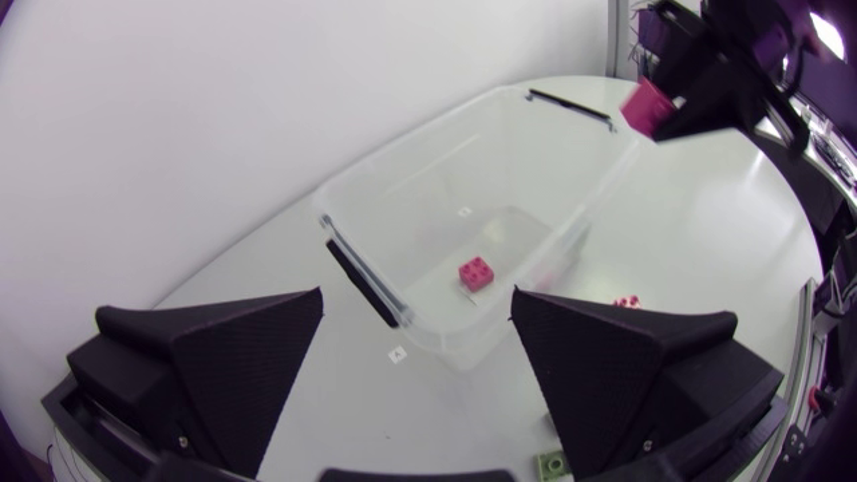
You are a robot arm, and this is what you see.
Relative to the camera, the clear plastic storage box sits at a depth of 42 cm.
